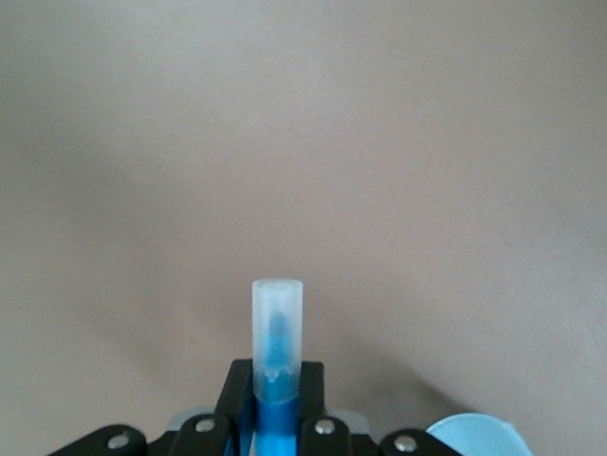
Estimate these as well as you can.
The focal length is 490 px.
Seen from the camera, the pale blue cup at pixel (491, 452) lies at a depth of 26.8 cm.
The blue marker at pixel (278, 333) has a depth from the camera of 14.5 cm.
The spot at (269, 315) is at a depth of 14.6 cm.
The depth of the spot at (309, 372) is 14.9 cm.
